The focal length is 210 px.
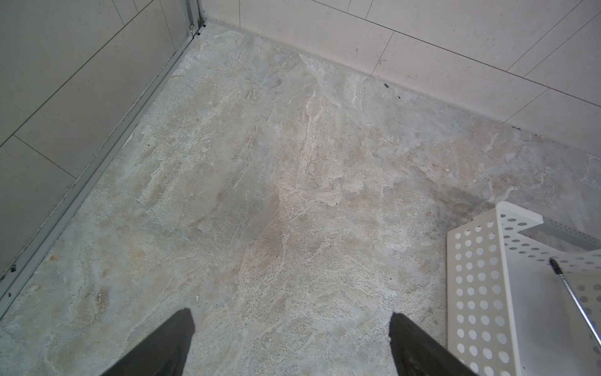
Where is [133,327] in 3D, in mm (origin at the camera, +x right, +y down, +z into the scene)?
(-164, 129, 213)

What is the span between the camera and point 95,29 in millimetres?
278

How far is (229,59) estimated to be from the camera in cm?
39.4

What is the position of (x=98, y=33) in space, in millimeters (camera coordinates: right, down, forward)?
(-264, -199, 282)

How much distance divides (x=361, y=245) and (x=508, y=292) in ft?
0.501

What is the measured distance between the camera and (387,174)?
34.9 cm

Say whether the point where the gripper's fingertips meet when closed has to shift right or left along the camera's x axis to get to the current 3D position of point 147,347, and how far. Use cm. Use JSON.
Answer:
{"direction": "left", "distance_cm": 4.7}

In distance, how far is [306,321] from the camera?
0.243 m

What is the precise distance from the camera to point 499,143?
431 mm

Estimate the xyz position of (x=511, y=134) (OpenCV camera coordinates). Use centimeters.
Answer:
(46.0, -11.5, 44.8)

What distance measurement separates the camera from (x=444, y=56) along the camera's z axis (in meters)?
0.407

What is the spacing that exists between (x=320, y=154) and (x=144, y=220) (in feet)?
0.835

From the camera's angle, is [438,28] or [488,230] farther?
[438,28]

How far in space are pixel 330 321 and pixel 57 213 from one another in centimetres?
36.9

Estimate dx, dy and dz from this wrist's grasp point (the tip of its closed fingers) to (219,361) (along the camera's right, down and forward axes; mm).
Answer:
(-78, 112, 120)

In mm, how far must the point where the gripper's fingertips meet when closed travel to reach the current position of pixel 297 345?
175

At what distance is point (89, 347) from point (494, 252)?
440mm

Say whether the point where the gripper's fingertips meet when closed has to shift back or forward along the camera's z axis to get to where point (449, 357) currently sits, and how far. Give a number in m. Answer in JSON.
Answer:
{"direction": "back", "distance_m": 0.028}

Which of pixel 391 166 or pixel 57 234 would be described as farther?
pixel 391 166

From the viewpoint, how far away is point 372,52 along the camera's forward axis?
430 mm

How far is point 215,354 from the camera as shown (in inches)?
8.52

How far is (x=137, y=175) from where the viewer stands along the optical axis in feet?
0.898

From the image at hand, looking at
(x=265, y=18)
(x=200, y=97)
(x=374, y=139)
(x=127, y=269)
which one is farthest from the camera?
(x=265, y=18)

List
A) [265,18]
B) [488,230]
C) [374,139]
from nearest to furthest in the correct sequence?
[488,230] → [374,139] → [265,18]

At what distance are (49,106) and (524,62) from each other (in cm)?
73.4

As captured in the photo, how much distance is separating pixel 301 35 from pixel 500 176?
18.33 inches
